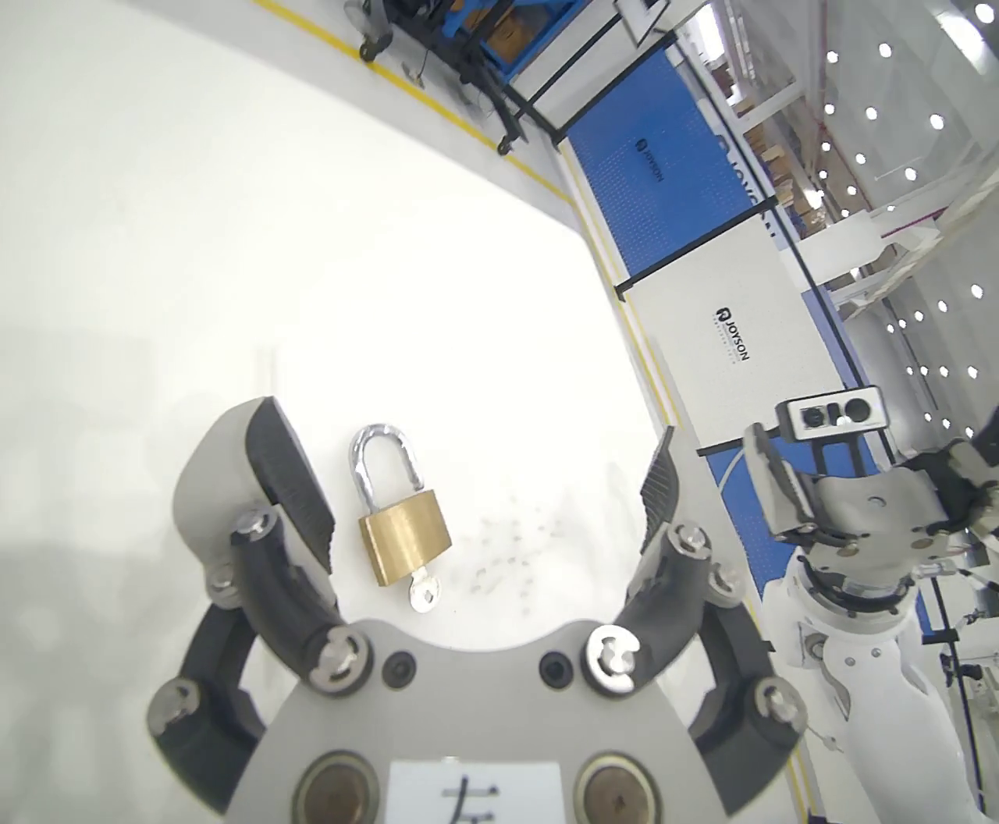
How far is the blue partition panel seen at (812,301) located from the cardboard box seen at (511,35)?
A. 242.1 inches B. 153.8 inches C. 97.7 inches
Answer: C.
